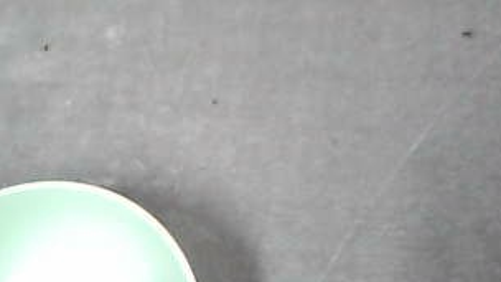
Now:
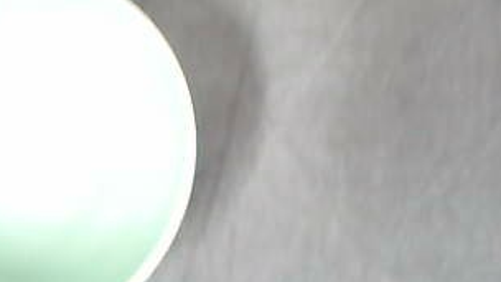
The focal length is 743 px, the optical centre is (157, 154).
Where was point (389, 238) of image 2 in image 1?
out of view
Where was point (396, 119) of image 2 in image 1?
out of view
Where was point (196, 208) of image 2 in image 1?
out of view
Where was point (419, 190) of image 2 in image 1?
out of view
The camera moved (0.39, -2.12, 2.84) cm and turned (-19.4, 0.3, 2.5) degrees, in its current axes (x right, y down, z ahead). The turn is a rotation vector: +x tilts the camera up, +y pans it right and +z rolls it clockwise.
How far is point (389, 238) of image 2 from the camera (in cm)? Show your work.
In image 1: out of view, so can't triangulate
Estimated depth: about 28.4 cm
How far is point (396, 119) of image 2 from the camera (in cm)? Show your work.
In image 1: out of view, so can't triangulate
Estimated depth: about 29.1 cm
